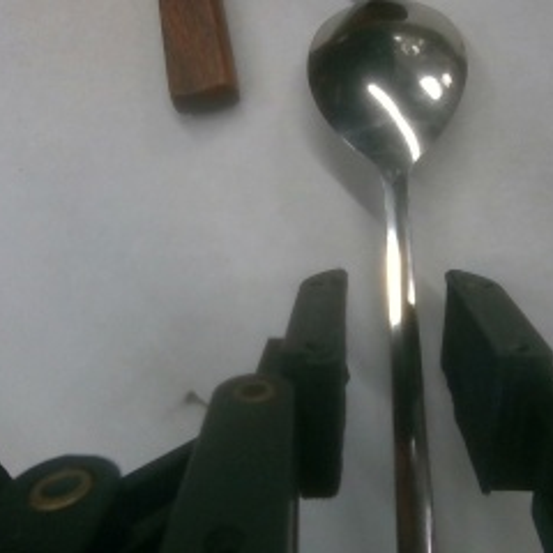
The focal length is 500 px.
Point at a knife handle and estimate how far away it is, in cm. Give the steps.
Location: (201, 74)
Edges: (167, 57), (228, 48)
Apparent size = sqrt((228 - 167)**2 + (57 - 48)**2) = 62 px
Actual size ~ 1.5 cm
Depth = focal length * actual size / apparent size = 500 * 1.5 / 62 = 12.1 cm
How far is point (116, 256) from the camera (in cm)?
12.5
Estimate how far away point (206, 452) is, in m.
0.06
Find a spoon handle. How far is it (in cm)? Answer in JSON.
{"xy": [415, 501], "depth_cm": 8.9}
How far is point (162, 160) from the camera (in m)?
0.13
